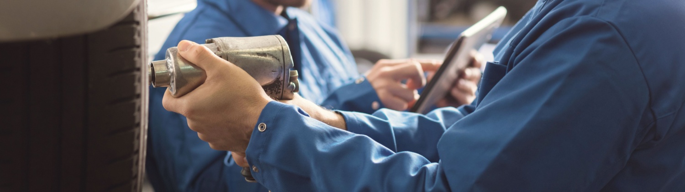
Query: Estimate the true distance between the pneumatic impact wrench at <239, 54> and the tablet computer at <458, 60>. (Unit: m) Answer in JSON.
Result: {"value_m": 0.509}
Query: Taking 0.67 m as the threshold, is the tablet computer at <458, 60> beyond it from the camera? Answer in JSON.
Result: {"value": true}
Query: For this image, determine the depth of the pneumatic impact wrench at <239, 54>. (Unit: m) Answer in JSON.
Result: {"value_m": 0.839}
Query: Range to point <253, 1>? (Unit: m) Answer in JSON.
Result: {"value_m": 1.425}
